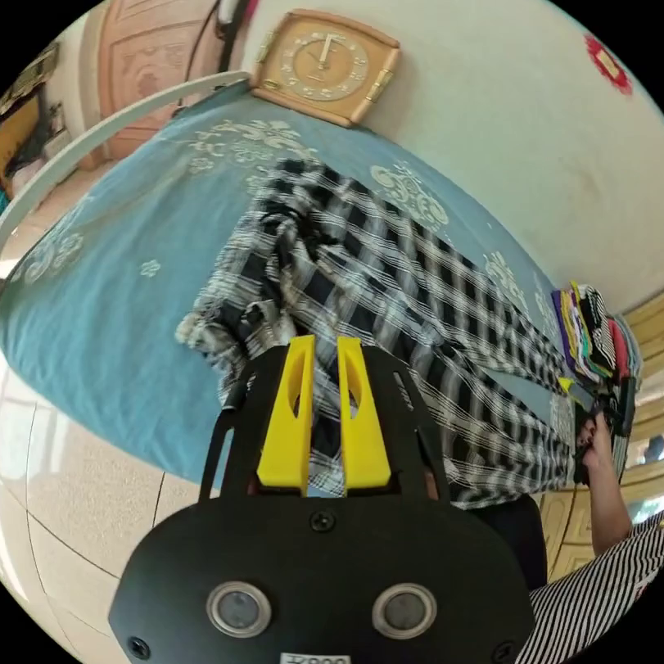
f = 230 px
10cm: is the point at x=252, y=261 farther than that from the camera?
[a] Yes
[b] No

a

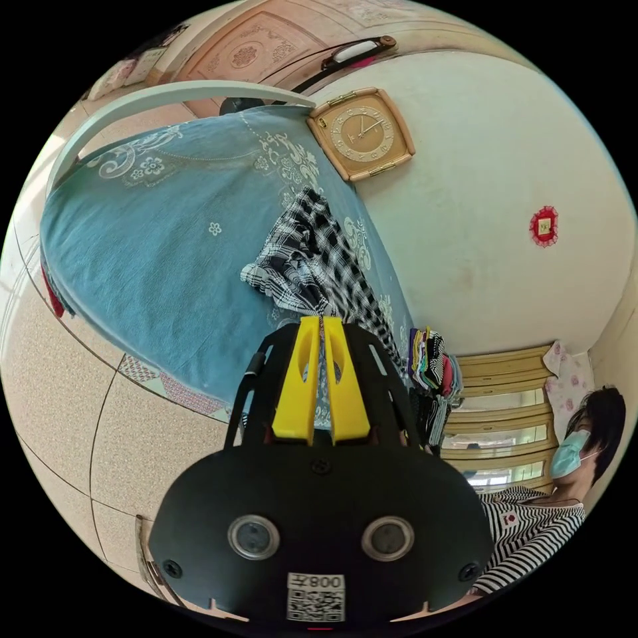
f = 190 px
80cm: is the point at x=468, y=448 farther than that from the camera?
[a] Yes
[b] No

a

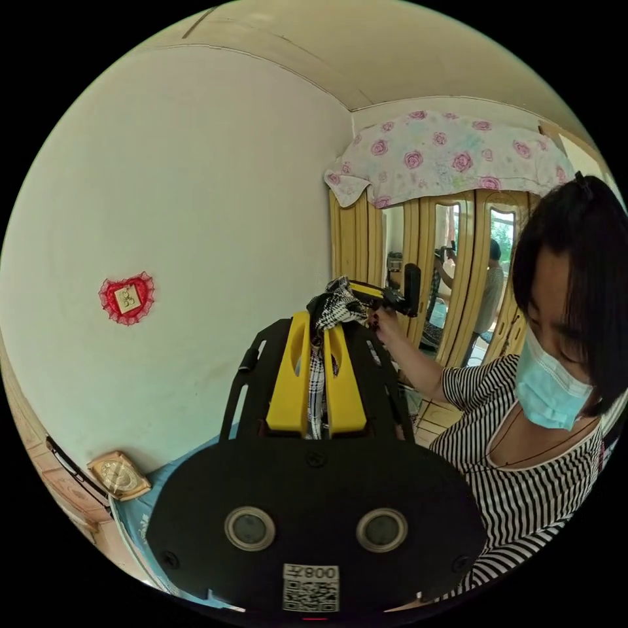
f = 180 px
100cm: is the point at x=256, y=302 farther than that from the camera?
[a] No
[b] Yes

b

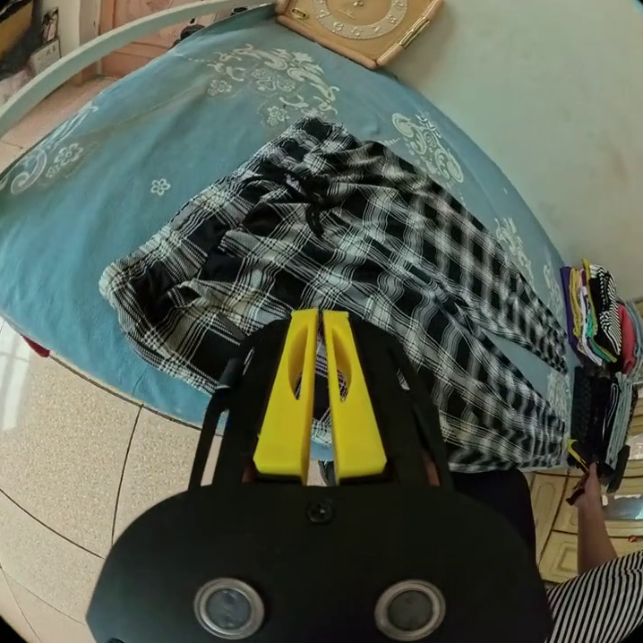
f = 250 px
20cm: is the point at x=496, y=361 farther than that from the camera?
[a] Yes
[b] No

a

